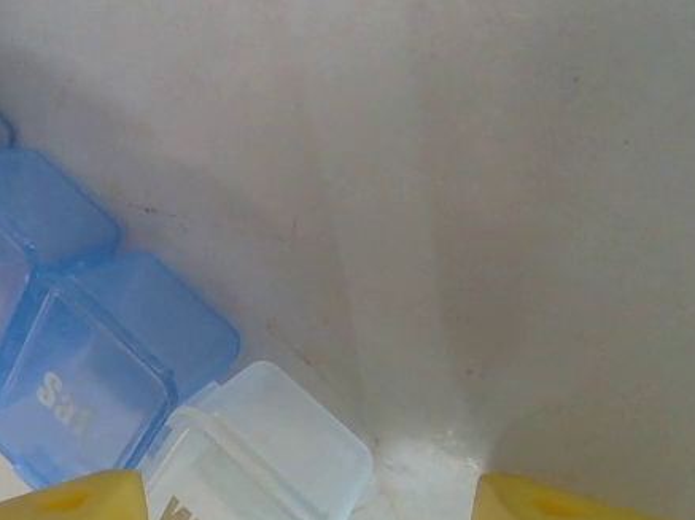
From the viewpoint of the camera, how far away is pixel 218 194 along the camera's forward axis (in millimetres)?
99

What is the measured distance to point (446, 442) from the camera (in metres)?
0.095

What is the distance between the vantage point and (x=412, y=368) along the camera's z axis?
0.094 metres

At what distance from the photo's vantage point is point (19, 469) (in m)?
0.100

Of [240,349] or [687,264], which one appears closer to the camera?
[687,264]

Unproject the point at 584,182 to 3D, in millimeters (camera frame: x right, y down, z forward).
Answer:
(29, -10, 80)

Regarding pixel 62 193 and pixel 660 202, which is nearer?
pixel 660 202

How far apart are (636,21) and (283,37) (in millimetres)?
45

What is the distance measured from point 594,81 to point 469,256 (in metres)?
0.026

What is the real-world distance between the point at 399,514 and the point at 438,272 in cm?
4.2

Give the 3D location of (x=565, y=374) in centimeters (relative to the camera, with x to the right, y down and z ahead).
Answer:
(2.9, 1.6, 8.6)

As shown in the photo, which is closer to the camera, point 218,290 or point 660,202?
point 660,202

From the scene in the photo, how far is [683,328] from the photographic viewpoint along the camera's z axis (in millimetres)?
80

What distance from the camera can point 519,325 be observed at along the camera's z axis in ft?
0.285

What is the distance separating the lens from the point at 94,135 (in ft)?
0.344

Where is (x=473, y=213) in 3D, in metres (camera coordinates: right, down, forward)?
(0.017, -0.006, 0.085)

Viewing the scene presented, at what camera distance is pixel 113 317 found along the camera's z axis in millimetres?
87

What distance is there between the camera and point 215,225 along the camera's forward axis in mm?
101

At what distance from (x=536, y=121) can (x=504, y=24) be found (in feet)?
0.041

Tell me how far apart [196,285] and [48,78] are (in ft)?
0.147

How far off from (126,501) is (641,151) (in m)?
0.080
